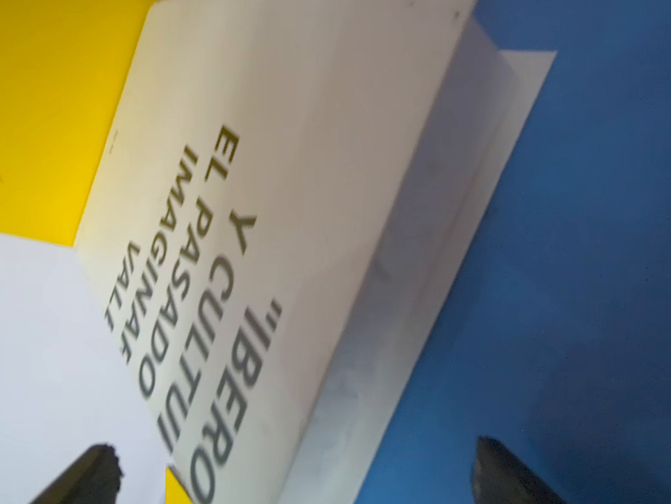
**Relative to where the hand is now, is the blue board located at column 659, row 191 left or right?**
Easy: right.

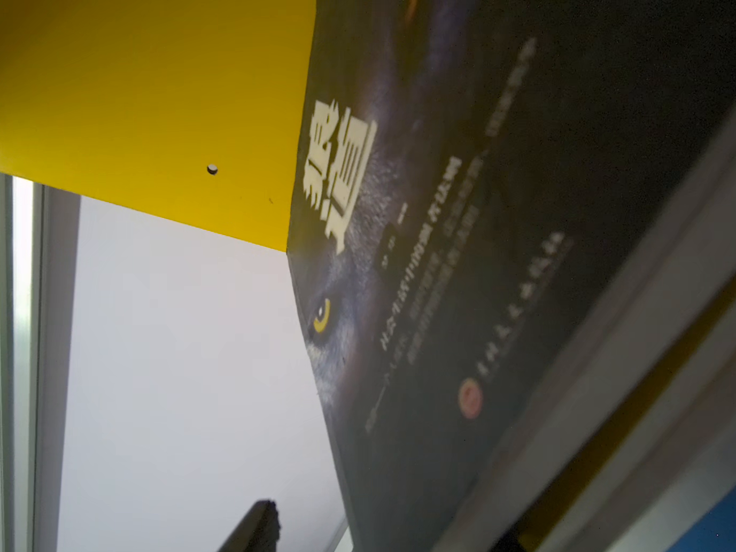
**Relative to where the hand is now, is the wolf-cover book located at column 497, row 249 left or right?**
Easy: right.

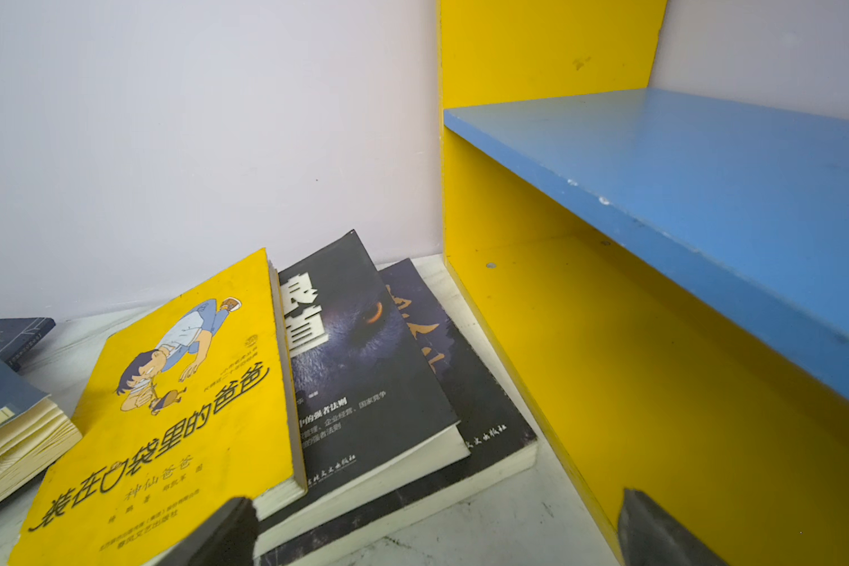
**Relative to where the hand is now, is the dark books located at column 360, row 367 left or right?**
Easy: left.

